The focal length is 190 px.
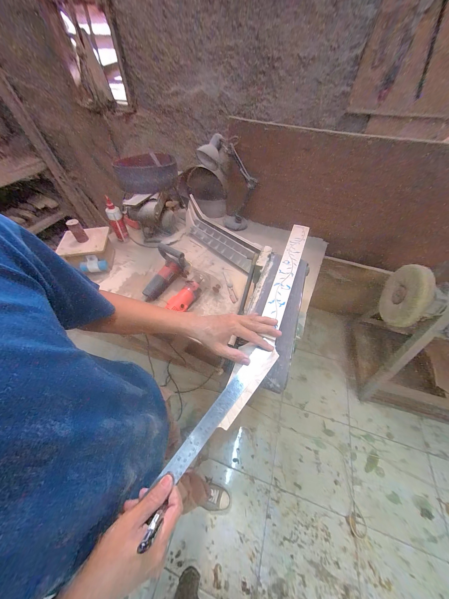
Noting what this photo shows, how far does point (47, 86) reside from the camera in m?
1.086

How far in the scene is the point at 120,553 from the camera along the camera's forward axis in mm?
233

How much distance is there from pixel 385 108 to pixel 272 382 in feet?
3.908

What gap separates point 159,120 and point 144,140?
146mm

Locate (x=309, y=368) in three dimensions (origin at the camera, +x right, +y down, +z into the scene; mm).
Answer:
(589, 476, 1330)

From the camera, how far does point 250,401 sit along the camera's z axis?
1176 millimetres

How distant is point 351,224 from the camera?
103.9cm

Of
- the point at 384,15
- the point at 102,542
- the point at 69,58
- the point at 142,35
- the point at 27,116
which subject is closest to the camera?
the point at 102,542

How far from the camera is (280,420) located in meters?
1.146

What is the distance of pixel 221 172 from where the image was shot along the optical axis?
111.4 cm

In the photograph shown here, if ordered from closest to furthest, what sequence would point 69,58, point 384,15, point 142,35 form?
1. point 384,15
2. point 142,35
3. point 69,58

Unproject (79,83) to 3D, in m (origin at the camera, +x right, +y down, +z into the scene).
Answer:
(-0.798, -1.185, 1.050)

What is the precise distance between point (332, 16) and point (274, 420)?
169.8cm

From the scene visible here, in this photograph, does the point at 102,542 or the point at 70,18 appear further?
the point at 70,18

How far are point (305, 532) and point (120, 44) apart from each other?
2486 mm

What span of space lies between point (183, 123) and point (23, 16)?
876mm

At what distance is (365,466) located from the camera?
1002 mm

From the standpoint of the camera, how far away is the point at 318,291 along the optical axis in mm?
1473

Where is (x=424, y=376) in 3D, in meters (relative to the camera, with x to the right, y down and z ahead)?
(1.242, 0.479, 1.187)

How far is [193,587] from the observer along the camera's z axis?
76.5cm

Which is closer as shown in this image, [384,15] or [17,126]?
[384,15]

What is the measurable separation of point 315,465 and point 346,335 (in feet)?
2.780

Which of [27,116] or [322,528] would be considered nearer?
[322,528]
